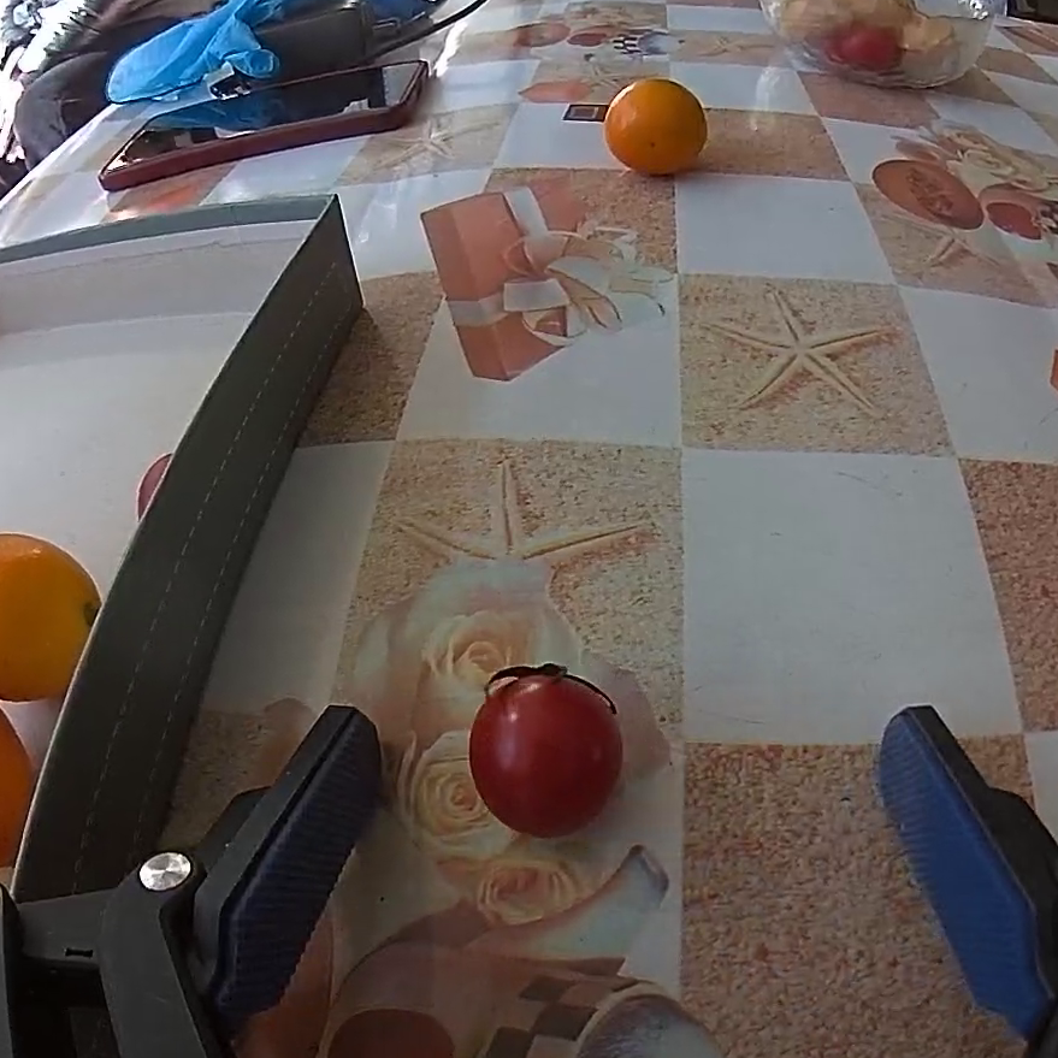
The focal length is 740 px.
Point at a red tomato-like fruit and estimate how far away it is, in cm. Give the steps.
Pixel: (543, 743)
Edge pixels: (470, 751), (621, 751)
Size in pixels = 621 − 470 = 151 px
Physical size ≈ 2.2 cm
Depth = focal length × physical size / size in pixels = 740 × 2.2 / 151 = 10.8 cm
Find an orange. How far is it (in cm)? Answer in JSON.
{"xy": [16, 607], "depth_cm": 9.8}
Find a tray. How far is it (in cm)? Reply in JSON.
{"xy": [16, 390], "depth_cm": 17.2}
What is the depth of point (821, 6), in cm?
27.4
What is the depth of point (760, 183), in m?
0.229
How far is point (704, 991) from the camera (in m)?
0.094
